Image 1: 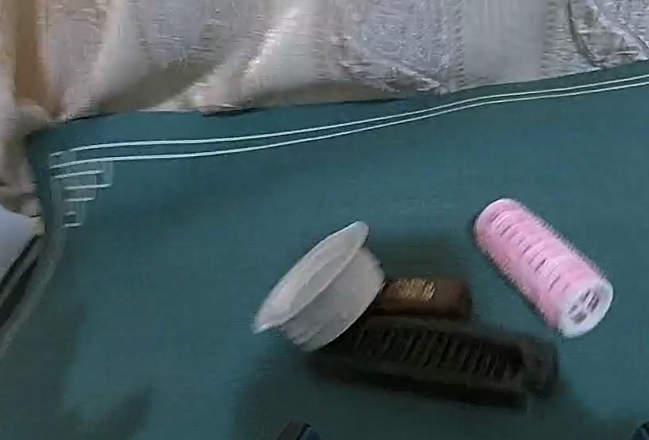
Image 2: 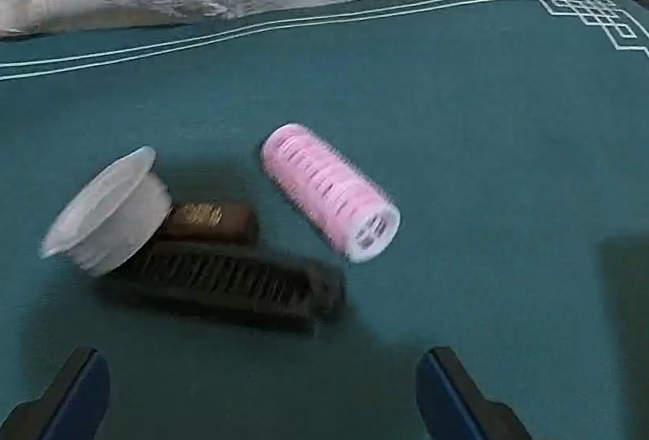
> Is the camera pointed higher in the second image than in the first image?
no
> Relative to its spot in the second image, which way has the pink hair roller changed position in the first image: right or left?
right
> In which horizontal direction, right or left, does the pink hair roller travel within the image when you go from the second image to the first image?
right
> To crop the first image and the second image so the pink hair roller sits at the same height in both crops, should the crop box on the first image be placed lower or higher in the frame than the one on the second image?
lower
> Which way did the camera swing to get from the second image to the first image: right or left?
left
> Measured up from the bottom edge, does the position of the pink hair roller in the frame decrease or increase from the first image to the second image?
increase
